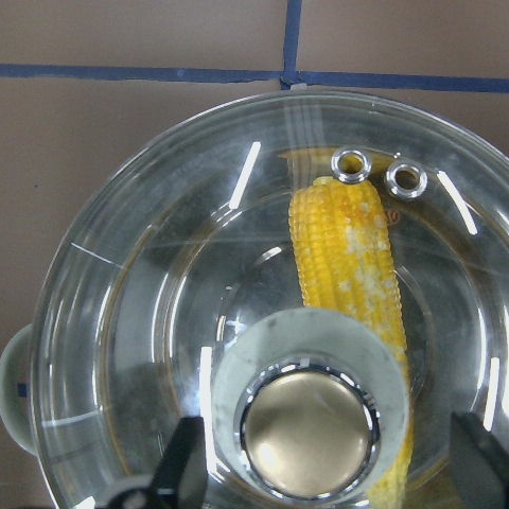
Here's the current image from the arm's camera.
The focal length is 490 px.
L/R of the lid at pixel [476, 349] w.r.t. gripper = Right
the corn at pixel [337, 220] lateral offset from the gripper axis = Right 1.2 cm
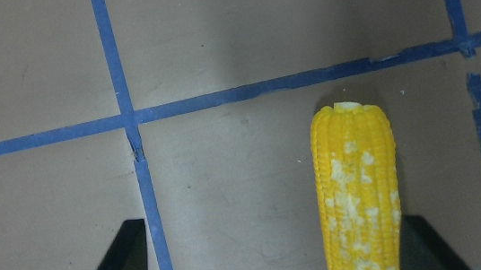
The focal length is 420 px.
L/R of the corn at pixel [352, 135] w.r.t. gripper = Right
